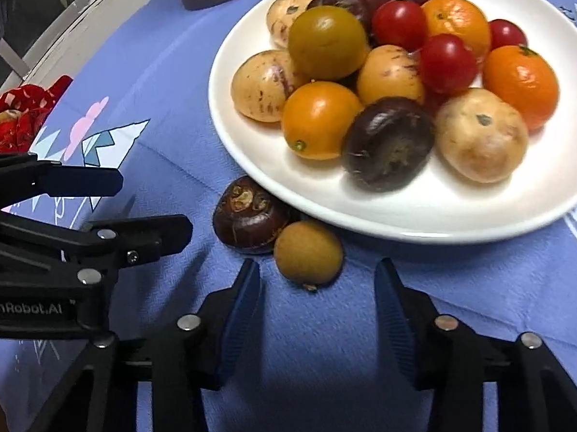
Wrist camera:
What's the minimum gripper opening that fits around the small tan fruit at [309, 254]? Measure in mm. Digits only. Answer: 30
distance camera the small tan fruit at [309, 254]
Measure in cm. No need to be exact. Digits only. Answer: 12
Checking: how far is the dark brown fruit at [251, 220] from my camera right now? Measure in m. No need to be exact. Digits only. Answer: 0.13
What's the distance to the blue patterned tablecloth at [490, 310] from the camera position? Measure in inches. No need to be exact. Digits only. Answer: 4
